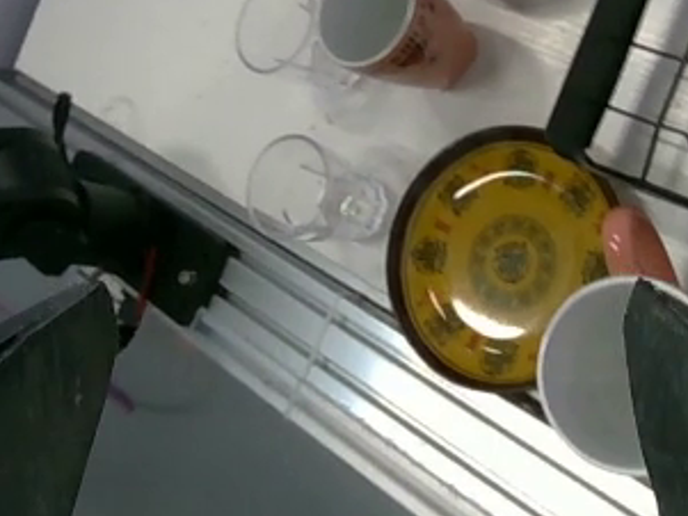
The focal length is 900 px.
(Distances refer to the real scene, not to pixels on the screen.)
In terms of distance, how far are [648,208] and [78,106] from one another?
20.34 inches

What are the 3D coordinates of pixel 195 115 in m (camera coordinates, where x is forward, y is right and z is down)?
(0.695, -0.114, -0.111)

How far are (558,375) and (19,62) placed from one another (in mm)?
655

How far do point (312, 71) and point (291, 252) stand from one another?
127 mm

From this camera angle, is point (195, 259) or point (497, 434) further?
point (195, 259)

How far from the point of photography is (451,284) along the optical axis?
0.54 metres

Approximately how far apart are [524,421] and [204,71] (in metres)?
0.37

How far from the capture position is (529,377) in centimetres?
48.9

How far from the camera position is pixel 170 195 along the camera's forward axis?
0.70 meters

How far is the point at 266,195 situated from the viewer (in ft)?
2.10

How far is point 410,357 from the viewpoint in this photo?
0.55 metres

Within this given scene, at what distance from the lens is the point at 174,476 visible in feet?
2.17

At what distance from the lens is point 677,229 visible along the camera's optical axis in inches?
17.99

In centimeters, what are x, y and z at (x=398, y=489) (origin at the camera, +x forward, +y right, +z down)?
(54.5, 3.3, 13.8)

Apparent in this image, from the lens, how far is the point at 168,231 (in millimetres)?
688

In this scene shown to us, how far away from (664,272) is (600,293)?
4.0 centimetres

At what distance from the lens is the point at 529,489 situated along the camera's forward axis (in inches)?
19.47

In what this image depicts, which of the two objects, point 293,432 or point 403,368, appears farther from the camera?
point 293,432

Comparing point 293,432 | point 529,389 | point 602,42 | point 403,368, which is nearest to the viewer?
point 602,42

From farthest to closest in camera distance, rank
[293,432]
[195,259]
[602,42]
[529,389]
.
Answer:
1. [195,259]
2. [293,432]
3. [529,389]
4. [602,42]

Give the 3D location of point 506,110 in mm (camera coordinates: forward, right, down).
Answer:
(528, 97, -88)

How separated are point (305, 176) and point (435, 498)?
230 mm

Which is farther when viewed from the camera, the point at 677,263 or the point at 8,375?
the point at 677,263
